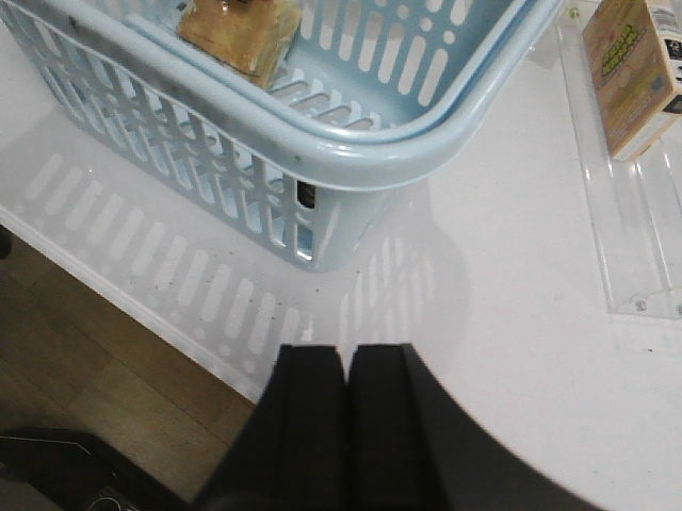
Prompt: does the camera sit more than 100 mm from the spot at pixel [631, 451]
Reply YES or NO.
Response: YES

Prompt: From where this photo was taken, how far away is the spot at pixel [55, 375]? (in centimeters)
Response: 110.7 cm

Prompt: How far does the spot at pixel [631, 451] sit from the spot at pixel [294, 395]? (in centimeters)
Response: 33.8 cm

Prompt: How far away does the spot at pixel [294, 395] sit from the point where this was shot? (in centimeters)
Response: 9.4 cm

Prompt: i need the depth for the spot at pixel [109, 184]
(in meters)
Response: 0.389 m

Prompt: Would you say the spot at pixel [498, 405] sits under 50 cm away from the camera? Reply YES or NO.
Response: YES

